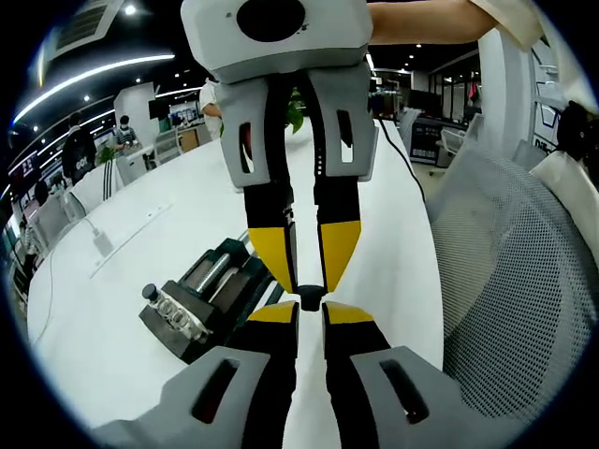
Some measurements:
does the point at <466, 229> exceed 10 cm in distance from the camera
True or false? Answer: True.
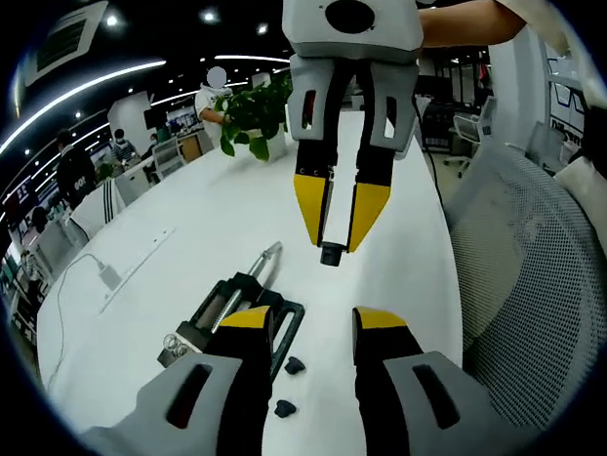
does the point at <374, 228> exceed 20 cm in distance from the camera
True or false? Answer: True.
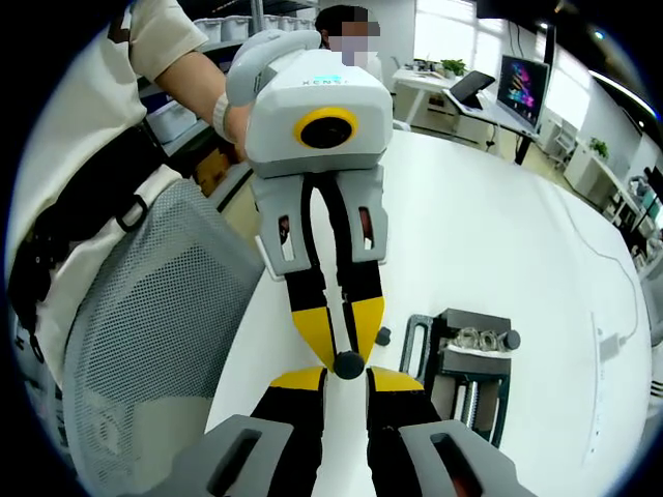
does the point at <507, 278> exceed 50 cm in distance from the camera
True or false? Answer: False.
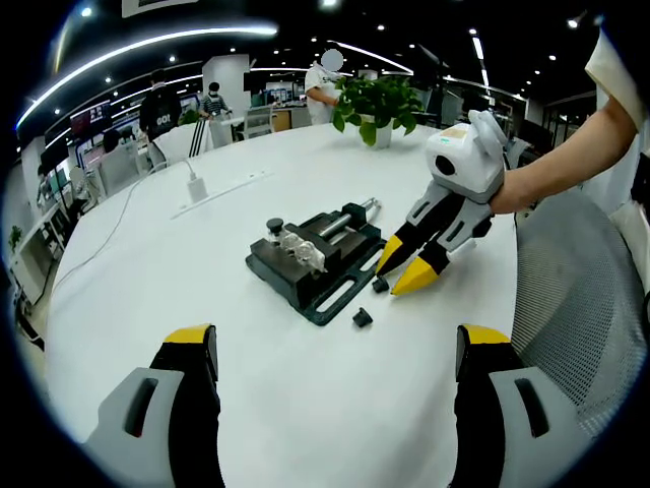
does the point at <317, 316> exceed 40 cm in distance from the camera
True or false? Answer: False.
